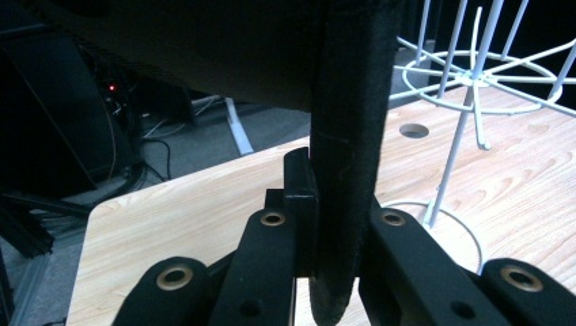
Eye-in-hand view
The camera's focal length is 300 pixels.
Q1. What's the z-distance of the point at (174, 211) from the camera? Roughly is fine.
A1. 43 cm.

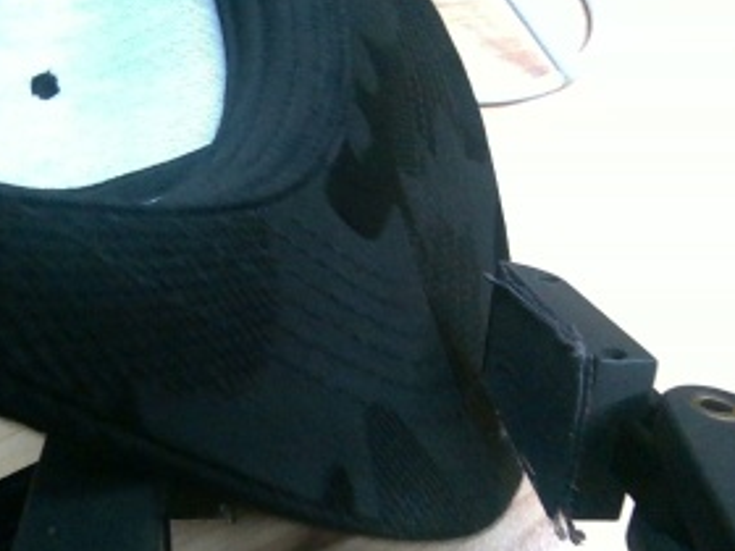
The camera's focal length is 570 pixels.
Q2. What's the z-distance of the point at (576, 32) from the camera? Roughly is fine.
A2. 23 cm.

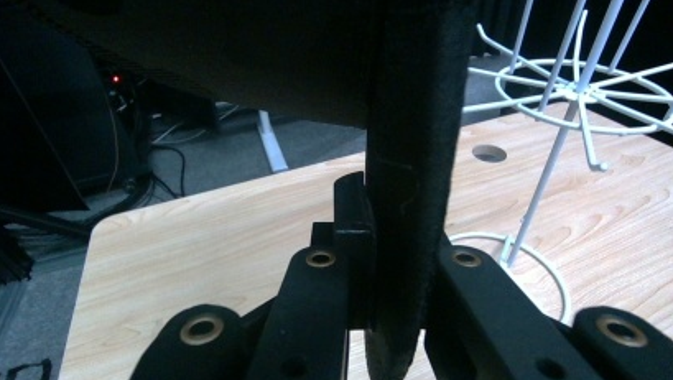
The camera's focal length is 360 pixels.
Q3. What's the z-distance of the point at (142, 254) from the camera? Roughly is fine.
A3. 41 cm.

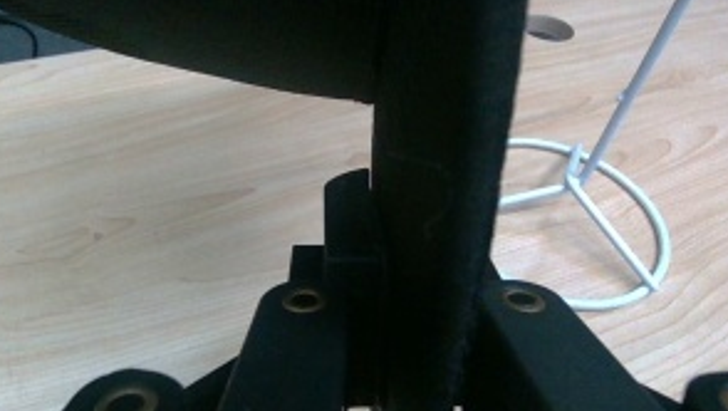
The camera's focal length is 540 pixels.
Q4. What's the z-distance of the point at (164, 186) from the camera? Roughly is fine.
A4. 32 cm.

